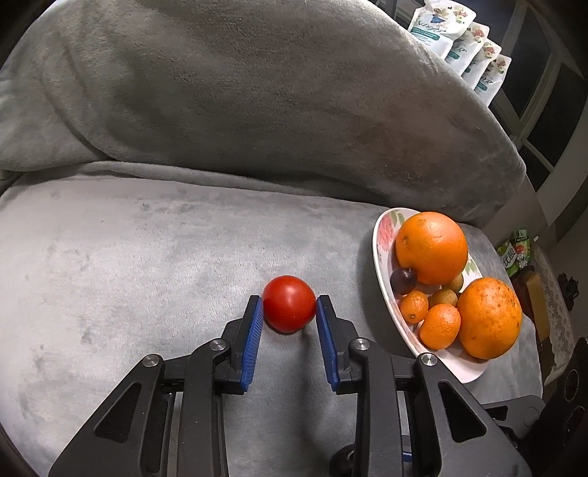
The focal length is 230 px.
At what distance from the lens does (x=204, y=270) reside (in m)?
0.137

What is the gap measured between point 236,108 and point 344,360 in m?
0.171

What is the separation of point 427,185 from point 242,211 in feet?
0.786

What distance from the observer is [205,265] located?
140mm

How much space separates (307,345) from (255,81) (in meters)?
0.180

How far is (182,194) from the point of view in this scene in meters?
0.170

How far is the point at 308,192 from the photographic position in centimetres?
22.9

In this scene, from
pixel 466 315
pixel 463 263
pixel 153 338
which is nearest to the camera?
pixel 153 338

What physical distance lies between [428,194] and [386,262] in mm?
172

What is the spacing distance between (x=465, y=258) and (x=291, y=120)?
19.1cm

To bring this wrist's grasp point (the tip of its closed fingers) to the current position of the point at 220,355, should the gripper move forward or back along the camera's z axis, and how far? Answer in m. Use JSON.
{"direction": "back", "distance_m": 0.057}

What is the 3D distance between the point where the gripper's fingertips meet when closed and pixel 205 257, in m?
0.063

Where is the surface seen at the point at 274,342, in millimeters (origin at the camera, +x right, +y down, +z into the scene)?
(-9, 58, 124)

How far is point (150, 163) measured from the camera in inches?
6.83

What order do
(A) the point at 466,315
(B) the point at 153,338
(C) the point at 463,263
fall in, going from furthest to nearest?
(C) the point at 463,263, (A) the point at 466,315, (B) the point at 153,338

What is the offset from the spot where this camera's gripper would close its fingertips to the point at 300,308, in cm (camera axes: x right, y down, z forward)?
(0.6, -0.1, -1.5)

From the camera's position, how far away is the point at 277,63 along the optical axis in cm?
11.9

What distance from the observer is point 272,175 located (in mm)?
210

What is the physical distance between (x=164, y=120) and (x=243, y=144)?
0.237ft

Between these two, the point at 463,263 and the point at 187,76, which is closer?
the point at 187,76

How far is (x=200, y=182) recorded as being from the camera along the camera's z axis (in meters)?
0.189

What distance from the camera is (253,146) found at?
6.92 inches

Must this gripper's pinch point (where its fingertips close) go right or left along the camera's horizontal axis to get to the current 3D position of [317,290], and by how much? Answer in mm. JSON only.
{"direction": "right", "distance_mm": 20}

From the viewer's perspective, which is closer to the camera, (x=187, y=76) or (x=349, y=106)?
(x=187, y=76)

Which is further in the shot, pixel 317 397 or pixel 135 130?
pixel 135 130

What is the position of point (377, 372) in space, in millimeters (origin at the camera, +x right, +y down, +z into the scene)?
(29, 43, 62)

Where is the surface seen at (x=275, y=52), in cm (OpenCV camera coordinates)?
(-1.0, -13.0, 11.2)
